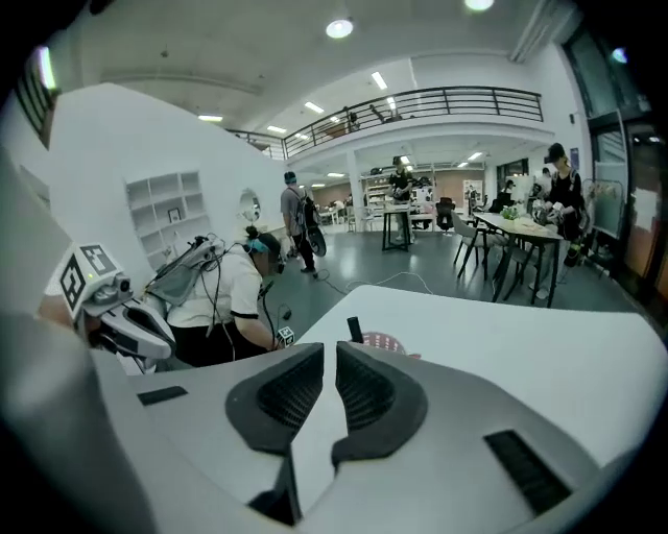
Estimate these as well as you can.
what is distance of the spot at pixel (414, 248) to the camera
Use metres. Maybe 2.81 metres.
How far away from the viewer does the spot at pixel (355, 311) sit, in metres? 0.42 metres from the camera.
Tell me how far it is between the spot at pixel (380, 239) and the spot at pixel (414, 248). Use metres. It's about 1.03 metres.
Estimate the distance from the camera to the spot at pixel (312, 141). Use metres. The spot at pixel (312, 141) sits about 4.06 metres away.
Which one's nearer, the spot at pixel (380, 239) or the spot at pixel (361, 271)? The nearer one is the spot at pixel (361, 271).
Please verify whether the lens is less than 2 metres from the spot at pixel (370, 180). no
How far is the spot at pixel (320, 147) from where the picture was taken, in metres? Roughly 3.91 metres.
